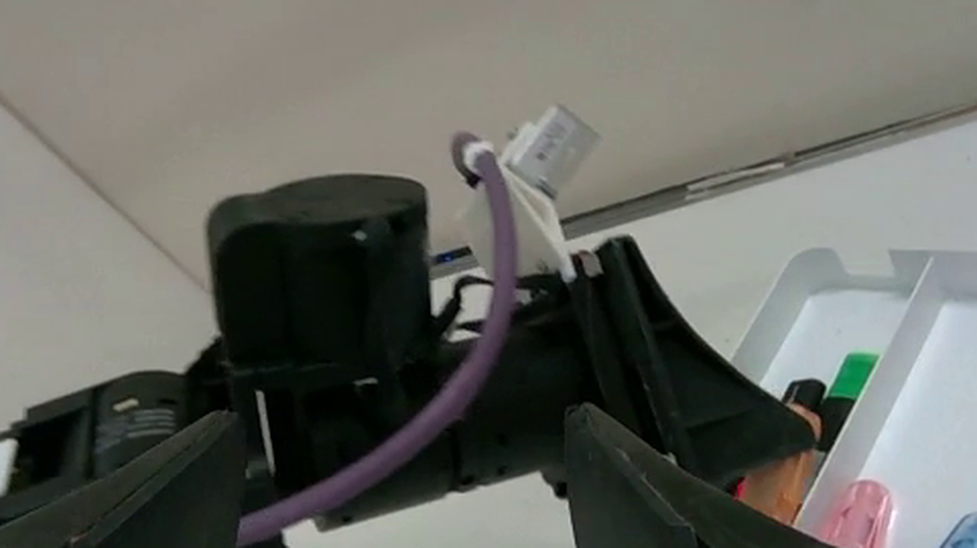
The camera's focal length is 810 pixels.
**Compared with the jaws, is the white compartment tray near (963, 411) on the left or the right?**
Right

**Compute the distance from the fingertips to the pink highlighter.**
About 32.4 centimetres

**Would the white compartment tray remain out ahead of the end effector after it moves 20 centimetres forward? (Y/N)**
N

